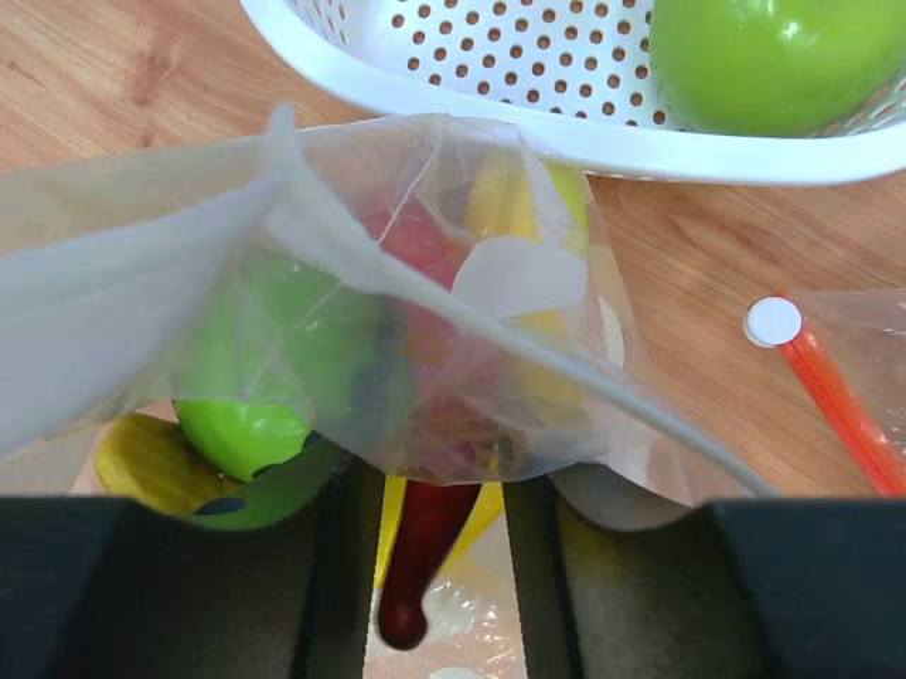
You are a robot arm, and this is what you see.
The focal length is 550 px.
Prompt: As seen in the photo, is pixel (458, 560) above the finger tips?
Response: no

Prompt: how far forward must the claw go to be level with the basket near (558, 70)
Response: 0.154 m

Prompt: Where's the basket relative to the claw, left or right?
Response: right

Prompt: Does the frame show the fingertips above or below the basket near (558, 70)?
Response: below

